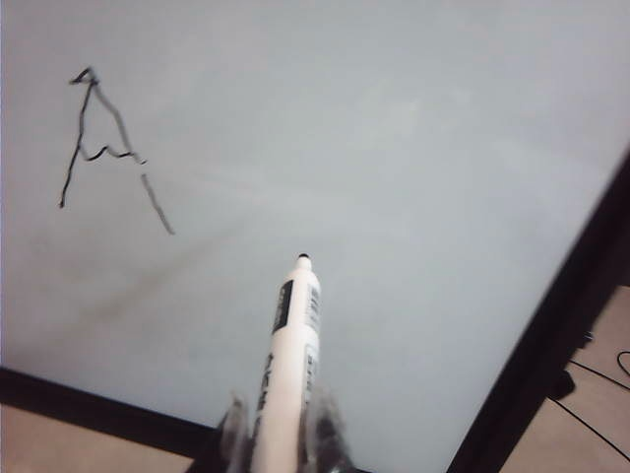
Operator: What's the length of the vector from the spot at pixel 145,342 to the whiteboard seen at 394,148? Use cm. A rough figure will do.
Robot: 29
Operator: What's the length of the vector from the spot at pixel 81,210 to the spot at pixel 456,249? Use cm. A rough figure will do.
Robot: 30
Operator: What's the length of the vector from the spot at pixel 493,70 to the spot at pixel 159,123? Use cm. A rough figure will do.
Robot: 23
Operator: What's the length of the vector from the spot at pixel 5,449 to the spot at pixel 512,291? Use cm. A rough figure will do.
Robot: 128
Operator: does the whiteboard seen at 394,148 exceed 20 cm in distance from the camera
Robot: yep
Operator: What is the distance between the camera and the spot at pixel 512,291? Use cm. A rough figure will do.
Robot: 34
